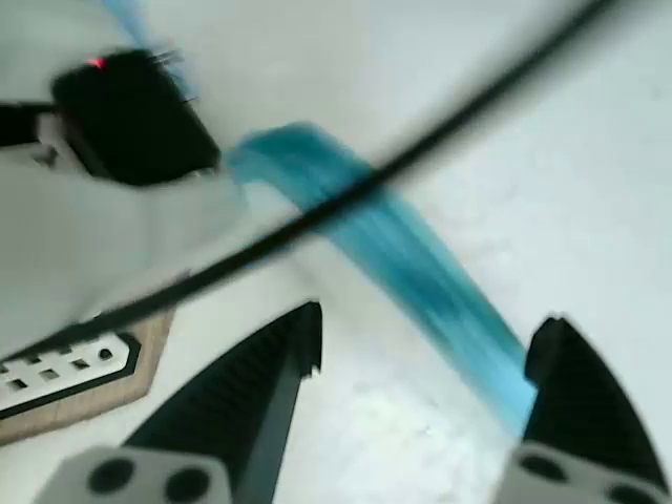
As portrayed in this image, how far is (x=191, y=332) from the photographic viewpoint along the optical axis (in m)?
0.225

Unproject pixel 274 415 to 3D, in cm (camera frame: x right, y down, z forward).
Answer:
(-1.5, 3.4, 9.9)

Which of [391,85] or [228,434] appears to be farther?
[391,85]

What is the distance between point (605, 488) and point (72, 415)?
20.0 cm

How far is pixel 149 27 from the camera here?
245 millimetres

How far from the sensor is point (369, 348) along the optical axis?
0.865 ft

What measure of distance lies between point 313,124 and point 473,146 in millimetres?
116

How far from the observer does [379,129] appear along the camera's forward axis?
294 millimetres

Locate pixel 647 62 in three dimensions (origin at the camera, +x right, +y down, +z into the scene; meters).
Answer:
(0.278, -0.176, 0.439)

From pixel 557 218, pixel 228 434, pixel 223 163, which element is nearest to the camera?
pixel 228 434

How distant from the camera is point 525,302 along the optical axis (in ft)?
1.044

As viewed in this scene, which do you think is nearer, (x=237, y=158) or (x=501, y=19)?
(x=237, y=158)

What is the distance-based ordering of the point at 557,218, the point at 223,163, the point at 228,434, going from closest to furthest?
the point at 228,434 < the point at 223,163 < the point at 557,218

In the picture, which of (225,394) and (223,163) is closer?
(225,394)

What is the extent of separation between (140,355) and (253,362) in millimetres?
129

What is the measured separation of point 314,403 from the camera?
0.802 feet

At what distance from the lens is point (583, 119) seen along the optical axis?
0.380 m

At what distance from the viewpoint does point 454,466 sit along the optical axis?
272 millimetres

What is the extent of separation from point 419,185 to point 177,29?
6.36 inches

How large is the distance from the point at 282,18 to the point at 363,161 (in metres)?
0.095

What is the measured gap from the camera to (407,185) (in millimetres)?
296

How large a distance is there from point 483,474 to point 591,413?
8.42 inches

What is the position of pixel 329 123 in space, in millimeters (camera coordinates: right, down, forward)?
(-11, -76, 280)
